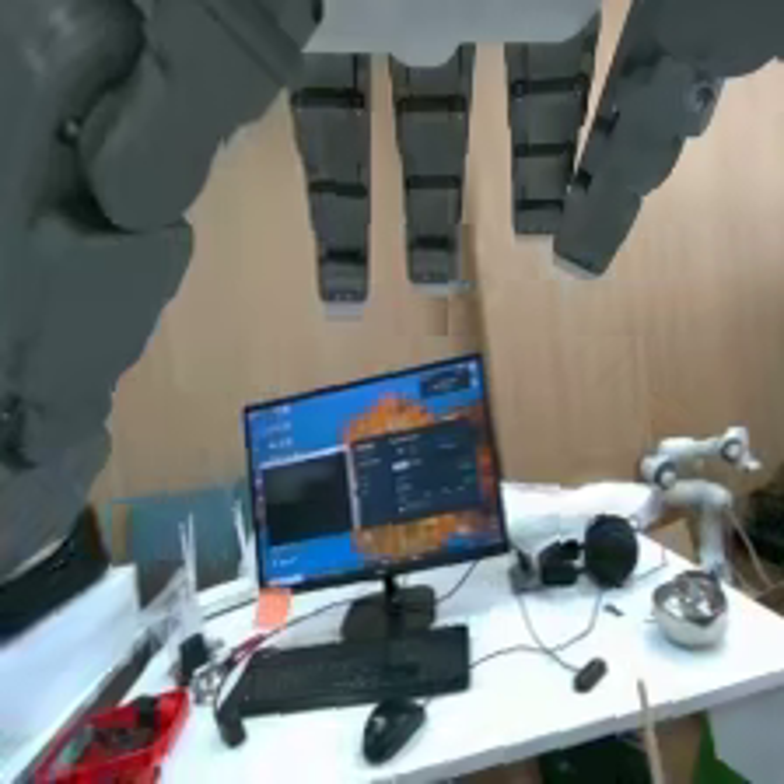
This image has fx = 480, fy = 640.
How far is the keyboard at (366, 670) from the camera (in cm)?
87.2
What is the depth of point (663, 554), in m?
1.03
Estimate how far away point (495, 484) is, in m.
0.99
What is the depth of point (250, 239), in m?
2.57
